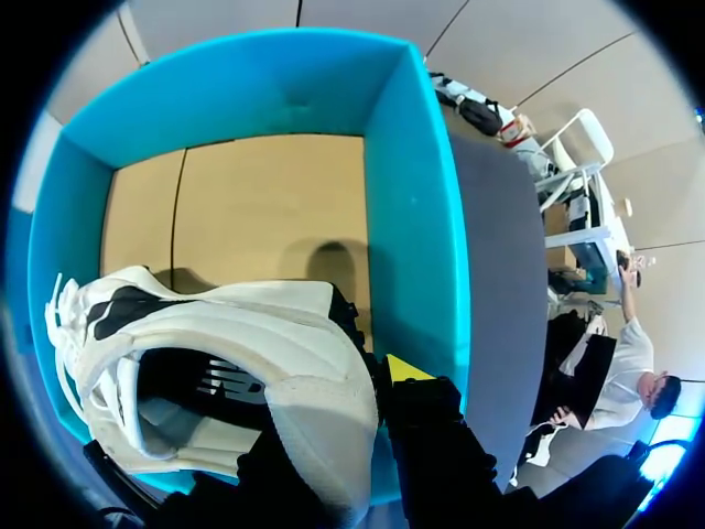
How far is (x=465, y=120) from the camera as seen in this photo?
1285mm

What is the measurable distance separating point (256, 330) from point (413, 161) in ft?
0.399

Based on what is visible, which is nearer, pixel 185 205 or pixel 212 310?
pixel 212 310

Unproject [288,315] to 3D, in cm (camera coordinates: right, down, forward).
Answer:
(-3.0, 1.7, 8.2)

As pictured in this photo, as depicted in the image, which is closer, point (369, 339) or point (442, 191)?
point (442, 191)

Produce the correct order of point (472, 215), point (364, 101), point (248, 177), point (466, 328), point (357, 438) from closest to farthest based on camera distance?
point (357, 438), point (466, 328), point (364, 101), point (248, 177), point (472, 215)

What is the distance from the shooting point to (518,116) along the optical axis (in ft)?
3.722

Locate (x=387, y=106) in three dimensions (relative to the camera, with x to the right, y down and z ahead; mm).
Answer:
(16, -135, 155)

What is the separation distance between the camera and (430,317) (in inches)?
4.75

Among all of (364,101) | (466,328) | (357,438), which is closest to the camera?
(357,438)

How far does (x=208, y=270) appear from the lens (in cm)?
18.8

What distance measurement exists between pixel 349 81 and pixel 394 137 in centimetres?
6.8

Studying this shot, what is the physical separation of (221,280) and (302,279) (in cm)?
8.1

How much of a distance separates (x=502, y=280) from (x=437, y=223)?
0.760 feet

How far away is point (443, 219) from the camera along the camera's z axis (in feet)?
0.342

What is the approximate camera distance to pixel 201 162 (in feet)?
0.607

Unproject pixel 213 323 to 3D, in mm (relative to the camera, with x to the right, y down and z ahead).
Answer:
(-57, 19, 70)

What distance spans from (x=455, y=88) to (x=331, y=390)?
1.995 m

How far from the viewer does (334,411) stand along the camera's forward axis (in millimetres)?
61

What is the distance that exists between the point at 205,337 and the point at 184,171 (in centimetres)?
22.7

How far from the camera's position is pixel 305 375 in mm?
65

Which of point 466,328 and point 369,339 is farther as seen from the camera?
point 369,339

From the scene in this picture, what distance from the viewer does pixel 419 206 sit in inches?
4.97
